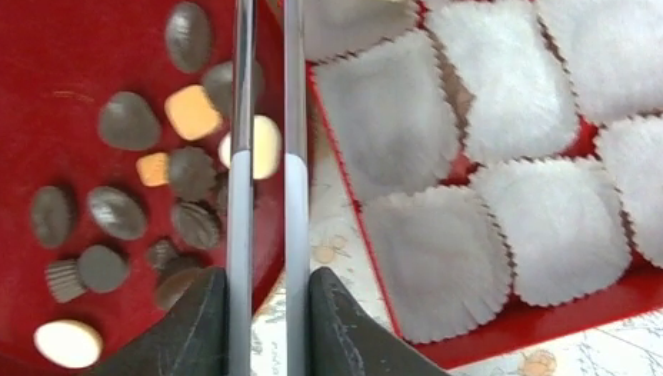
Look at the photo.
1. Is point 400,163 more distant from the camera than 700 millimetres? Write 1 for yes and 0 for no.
0
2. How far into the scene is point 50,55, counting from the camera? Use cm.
around 35.4 centimetres
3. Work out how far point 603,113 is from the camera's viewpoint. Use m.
around 0.340 metres
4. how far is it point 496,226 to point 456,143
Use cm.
around 4.9 centimetres
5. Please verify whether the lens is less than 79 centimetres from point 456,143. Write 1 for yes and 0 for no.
1
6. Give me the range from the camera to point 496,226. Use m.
around 0.337 metres
